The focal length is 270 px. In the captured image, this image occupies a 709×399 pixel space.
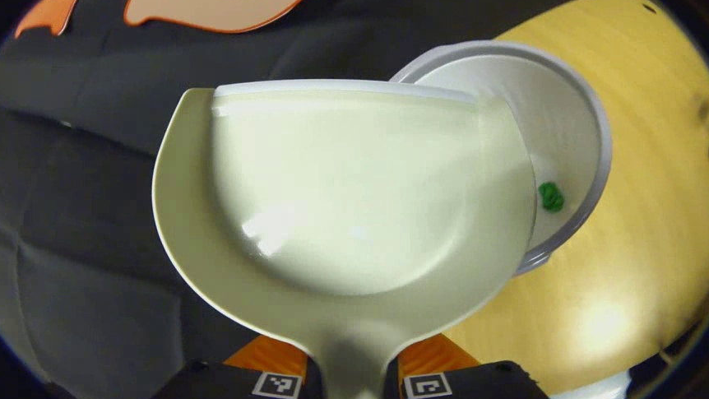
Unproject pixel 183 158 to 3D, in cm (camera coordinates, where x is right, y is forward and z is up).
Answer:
(-9.4, 12.1, 2.6)

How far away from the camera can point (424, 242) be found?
5.54 inches

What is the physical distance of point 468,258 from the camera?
0.126m

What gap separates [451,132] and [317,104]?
0.079 metres

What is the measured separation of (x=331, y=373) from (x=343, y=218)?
8.8 cm

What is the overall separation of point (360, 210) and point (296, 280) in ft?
0.181

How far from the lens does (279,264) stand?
5.30 inches

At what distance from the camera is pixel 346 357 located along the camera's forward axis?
9.1 centimetres

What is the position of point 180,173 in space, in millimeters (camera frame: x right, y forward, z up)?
(-93, 118, 15)

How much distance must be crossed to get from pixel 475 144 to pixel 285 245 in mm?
129

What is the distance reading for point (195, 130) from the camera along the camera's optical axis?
0.421 ft

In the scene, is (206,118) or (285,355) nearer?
(285,355)

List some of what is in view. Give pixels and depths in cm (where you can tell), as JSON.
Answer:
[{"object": "black cloth wall", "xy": [93, 169]}, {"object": "pale dustpan", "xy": [348, 201], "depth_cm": 14.0}, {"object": "white garbage bin", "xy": [572, 116]}]

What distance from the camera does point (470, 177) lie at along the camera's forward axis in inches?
5.65

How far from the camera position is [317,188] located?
0.458 ft

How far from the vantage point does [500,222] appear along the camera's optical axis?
12.4cm

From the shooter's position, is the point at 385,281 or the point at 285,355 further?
the point at 385,281

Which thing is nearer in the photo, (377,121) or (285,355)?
(285,355)
